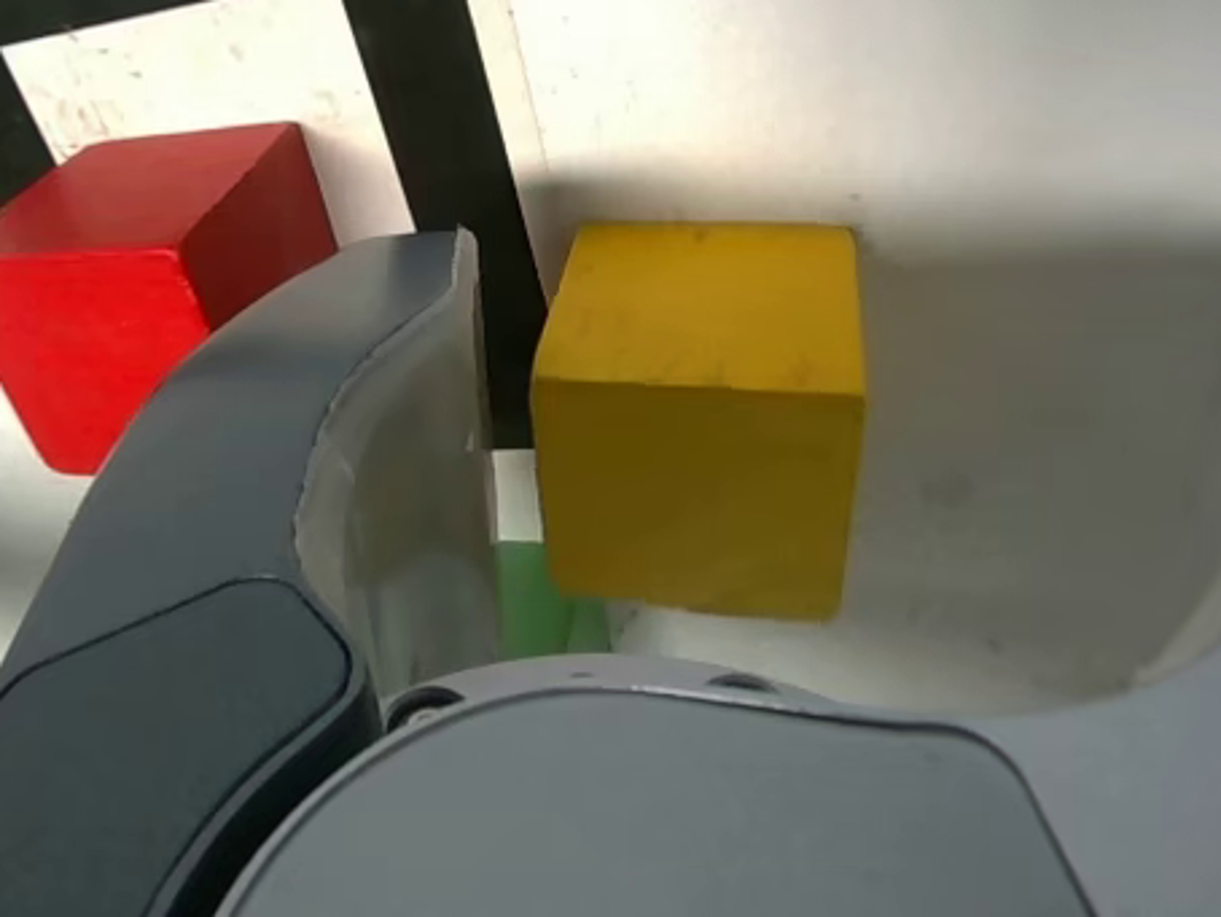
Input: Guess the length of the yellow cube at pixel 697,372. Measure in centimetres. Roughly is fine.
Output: Around 5 centimetres, longest side.
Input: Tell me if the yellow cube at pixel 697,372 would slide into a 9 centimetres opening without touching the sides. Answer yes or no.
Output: Yes
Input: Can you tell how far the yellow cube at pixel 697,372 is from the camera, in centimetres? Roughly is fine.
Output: 12 centimetres.
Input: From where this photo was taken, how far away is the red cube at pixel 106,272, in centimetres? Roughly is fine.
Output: Maybe 14 centimetres.
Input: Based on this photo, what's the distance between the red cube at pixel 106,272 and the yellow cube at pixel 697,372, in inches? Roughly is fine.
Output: Around 3 inches.
